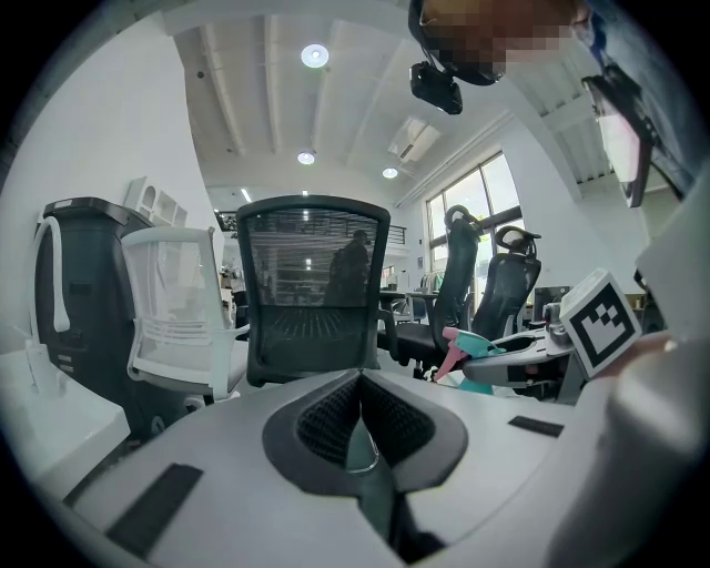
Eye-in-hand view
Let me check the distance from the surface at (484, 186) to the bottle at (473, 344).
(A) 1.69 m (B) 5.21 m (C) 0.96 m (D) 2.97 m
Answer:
B
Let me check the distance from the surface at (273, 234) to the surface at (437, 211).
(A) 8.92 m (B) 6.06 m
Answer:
B
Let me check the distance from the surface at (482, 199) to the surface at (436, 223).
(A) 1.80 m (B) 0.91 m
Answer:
A
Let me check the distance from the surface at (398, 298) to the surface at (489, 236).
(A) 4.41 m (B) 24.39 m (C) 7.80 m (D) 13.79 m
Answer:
A
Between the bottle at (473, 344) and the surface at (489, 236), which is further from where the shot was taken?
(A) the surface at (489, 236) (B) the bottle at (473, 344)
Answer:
A
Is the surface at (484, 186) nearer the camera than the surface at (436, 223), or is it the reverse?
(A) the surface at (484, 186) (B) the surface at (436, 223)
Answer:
A
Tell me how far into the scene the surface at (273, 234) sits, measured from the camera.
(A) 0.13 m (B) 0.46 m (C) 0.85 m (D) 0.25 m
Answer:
B
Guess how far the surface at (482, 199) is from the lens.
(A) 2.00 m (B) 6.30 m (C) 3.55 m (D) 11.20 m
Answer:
C
